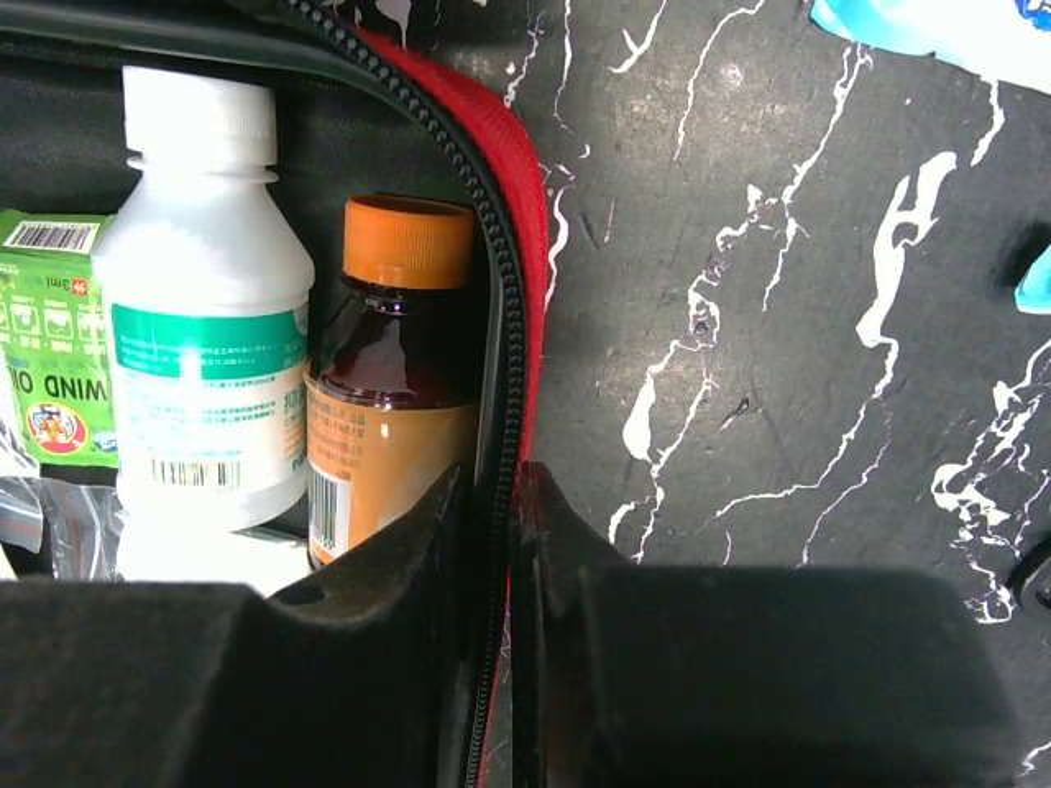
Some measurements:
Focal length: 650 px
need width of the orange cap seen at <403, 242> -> My estimate is 0.019 m.
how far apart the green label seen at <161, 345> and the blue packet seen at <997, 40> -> My estimate is 0.199 m.
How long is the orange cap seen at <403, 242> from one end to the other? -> It's about 0.027 m long.
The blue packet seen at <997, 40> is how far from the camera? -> I'd say 0.148 m.
